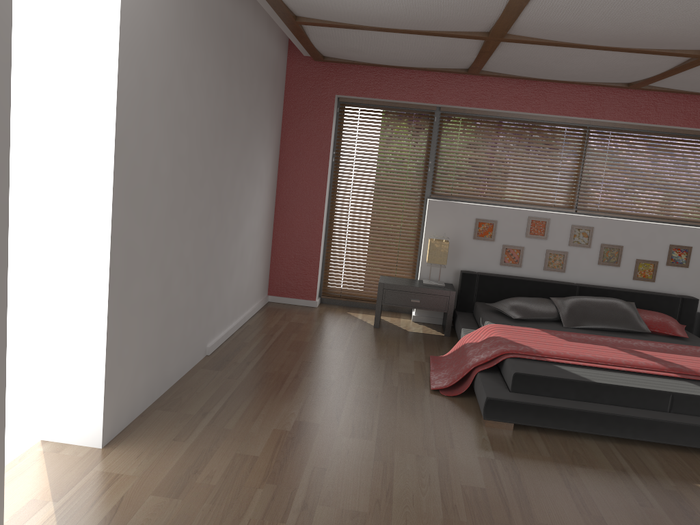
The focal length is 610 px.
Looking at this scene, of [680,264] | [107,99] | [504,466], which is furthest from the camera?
[680,264]

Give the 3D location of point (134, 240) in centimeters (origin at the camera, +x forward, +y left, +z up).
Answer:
(293, 104, 11)

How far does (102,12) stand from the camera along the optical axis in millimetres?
2552

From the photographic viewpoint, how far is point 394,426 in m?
3.43

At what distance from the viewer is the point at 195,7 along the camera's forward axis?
3373 millimetres

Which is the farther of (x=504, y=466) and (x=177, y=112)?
(x=177, y=112)

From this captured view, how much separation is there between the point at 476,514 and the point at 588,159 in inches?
170

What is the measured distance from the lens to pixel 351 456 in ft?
9.87

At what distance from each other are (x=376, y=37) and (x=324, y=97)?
1585 millimetres

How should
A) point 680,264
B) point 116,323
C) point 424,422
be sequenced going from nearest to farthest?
point 116,323
point 424,422
point 680,264

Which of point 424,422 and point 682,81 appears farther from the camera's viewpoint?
point 682,81

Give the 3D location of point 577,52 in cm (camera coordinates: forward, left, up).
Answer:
(418, -157, 145)

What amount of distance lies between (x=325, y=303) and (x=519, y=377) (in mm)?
3018

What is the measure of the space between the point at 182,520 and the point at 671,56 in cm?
411

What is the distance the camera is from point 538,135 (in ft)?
19.3

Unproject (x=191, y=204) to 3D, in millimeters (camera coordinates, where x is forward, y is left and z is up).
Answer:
(3653, 958, 352)

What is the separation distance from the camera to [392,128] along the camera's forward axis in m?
6.00

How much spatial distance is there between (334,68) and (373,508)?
4.35 m

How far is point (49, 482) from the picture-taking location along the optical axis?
2.51m

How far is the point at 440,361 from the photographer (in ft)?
15.3

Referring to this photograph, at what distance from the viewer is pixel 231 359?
14.0 feet

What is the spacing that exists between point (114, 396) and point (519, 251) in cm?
404

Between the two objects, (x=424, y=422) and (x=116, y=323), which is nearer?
(x=116, y=323)
